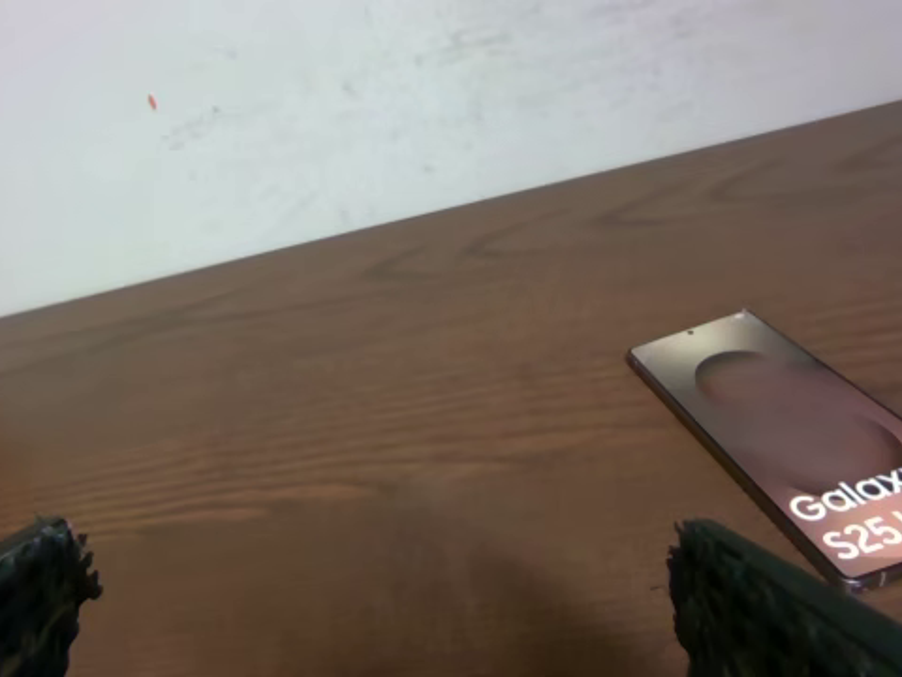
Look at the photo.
Prompt: do i go right to grab the phone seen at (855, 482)?
Response: yes

Prompt: Would a 340 millimetres advance of the TCP along its approach vector fall short of the phone?
Response: no

